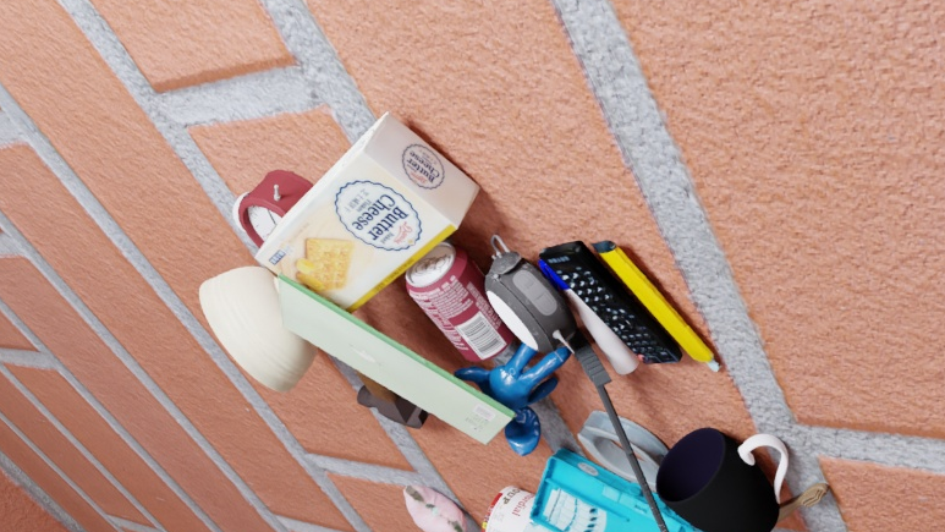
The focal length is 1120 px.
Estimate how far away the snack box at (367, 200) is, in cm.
99.6
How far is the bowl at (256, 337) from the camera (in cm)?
123.8
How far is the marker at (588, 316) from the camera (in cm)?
98.4
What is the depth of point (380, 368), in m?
1.101
